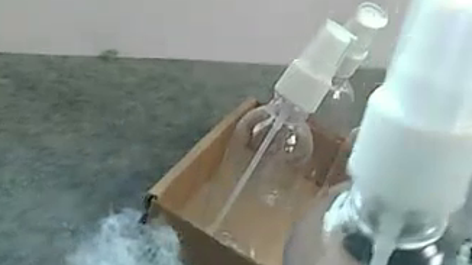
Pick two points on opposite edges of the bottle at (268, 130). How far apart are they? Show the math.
Real size ≈ 3.8 cm
Endpoints: (239, 121), (312, 145)
Apparent size = √((312 - 239)² + (145 - 121)²) = 77 px
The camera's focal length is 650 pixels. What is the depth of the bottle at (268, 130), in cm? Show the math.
Distance = focal length · real size / apparent size = 650 · 3.8 / 77 = 32.1 cm
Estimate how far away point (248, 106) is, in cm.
43.7
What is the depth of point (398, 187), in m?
0.131
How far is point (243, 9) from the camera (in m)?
0.548
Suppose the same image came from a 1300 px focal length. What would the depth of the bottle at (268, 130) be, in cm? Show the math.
Distance = focal length · real size / apparent size = 1300 · 3.8 / 77 = 64.2 cm
